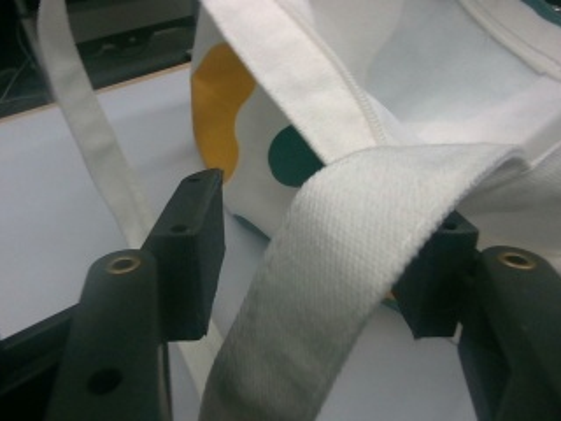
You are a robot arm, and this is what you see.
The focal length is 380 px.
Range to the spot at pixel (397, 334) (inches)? approx. 9.7 in
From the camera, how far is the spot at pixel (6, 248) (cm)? approx. 28.0 cm
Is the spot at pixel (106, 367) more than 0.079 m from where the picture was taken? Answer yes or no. no
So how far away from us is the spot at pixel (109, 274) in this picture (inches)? approx. 2.8 in
